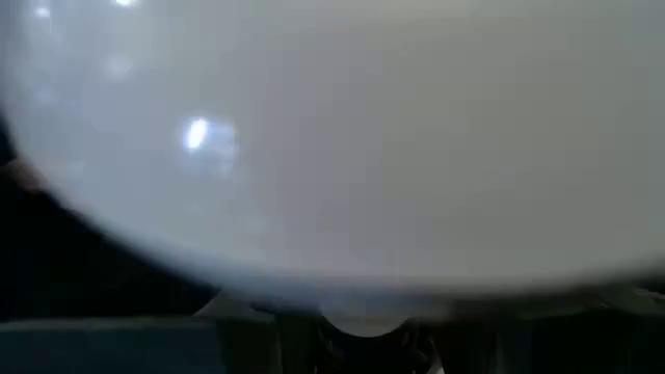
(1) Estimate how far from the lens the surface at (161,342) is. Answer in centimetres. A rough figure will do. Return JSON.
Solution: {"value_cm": 4}
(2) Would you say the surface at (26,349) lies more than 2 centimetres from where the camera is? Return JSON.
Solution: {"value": true}
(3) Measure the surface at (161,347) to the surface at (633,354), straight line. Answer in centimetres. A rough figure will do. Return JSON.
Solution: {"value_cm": 5}
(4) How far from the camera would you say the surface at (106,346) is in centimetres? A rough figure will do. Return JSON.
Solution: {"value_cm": 4}
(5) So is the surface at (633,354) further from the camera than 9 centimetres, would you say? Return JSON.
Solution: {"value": false}
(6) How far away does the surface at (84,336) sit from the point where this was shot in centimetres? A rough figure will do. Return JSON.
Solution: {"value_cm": 4}
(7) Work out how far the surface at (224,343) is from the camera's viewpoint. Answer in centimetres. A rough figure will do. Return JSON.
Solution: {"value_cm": 4}
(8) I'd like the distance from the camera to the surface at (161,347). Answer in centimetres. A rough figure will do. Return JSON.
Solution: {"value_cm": 4}
